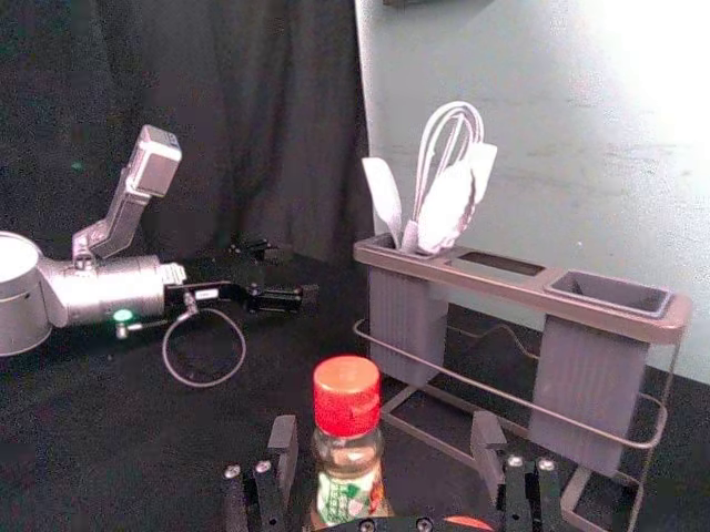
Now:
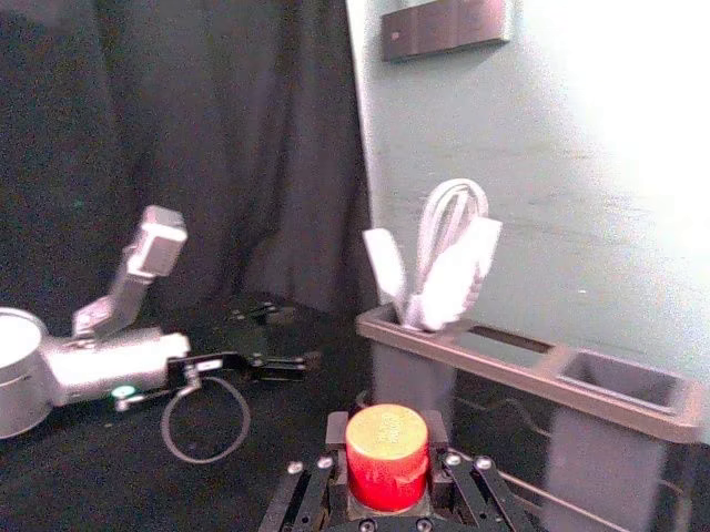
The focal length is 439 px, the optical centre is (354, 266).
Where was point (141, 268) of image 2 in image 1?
[137, 188]
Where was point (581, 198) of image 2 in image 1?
[582, 148]
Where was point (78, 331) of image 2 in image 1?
[75, 253]
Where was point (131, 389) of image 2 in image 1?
[130, 314]
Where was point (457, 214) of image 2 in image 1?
[454, 137]
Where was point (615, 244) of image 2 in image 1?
[613, 194]
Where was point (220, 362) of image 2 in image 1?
[217, 292]
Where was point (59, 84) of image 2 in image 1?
[47, 15]
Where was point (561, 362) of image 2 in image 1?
[552, 279]
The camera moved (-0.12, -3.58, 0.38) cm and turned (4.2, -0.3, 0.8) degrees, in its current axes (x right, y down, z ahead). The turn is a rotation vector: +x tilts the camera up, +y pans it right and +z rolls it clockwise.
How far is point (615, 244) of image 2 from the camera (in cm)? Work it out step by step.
In image 1: (613, 194)
Lens distortion: small
Without the rotation = (613, 194) rotated by (-4.2, 0.3, -0.8) degrees = (613, 223)
Shift in y = 223 - 244 = -21 px
Pixels from centre = 223 - 266 = -43 px
Depth = (focal length * move down - pixels from centre * move ahead) / shift = (439 * (-3.58) - (-43) * 0.38) / (-21) = (-1571.62 - (-16.34)) / (-21) = -1555.28 / (-21) = 74.1 cm
